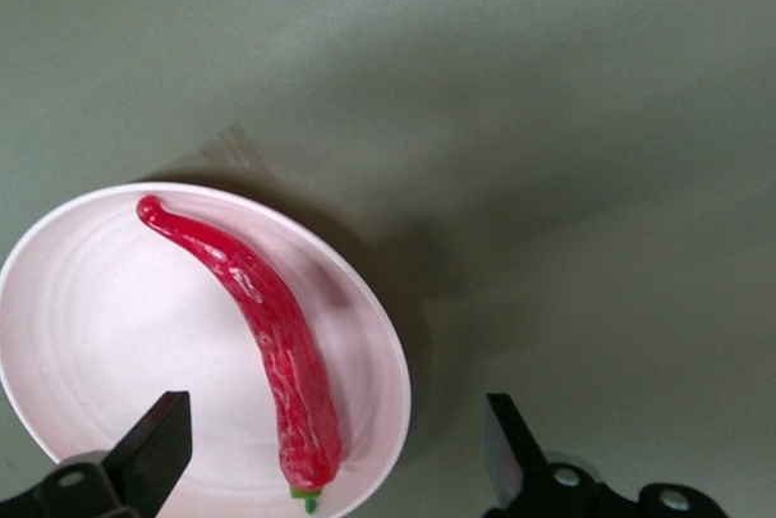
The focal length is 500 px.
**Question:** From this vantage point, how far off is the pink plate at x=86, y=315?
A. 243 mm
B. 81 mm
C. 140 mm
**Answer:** A

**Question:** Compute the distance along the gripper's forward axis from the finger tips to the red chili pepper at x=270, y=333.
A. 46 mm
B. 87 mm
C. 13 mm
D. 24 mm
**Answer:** A

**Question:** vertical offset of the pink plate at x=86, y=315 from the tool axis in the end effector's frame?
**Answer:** 7 mm up

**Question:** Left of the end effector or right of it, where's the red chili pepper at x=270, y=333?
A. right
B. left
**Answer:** B

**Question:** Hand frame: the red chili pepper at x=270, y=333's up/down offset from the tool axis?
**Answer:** 9 mm up

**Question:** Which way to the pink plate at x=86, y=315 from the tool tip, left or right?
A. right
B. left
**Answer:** B

